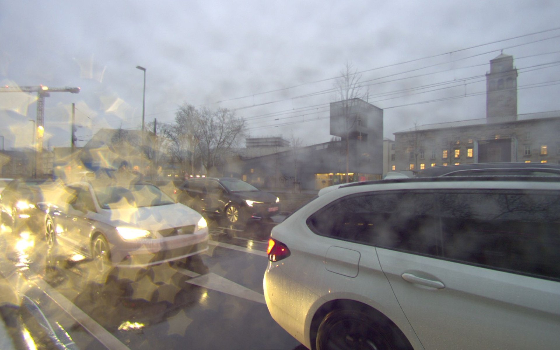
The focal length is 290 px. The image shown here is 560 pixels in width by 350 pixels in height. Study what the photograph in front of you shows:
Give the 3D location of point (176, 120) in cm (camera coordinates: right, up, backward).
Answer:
(-2209, 1156, -6512)

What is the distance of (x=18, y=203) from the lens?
922 centimetres

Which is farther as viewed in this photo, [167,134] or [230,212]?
[167,134]

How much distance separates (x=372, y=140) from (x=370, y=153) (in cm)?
227

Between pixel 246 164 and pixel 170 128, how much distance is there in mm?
18895

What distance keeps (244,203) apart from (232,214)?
0.60m

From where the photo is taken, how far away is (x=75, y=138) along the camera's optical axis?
1339 inches

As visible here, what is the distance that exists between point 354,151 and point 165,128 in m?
51.7

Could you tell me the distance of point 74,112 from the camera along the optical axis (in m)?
34.2

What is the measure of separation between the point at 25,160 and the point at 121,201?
1977 inches

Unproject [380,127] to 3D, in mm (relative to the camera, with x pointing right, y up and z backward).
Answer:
(17667, 7644, -48916)

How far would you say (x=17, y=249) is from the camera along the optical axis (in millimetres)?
9016

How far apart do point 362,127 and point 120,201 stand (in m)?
41.8

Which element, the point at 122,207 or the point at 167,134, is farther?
the point at 167,134

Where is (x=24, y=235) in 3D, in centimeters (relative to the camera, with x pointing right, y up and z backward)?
(-781, -186, -905)

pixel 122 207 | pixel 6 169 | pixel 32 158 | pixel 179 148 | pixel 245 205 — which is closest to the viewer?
pixel 122 207

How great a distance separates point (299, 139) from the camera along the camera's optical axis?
26.0 meters

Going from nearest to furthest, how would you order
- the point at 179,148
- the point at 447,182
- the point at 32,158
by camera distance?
the point at 447,182, the point at 32,158, the point at 179,148

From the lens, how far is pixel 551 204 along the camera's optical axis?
155 centimetres

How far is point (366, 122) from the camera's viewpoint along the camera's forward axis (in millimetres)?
44992

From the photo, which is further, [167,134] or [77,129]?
[167,134]

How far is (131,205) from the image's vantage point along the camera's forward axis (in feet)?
20.1

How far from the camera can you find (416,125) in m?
20.3
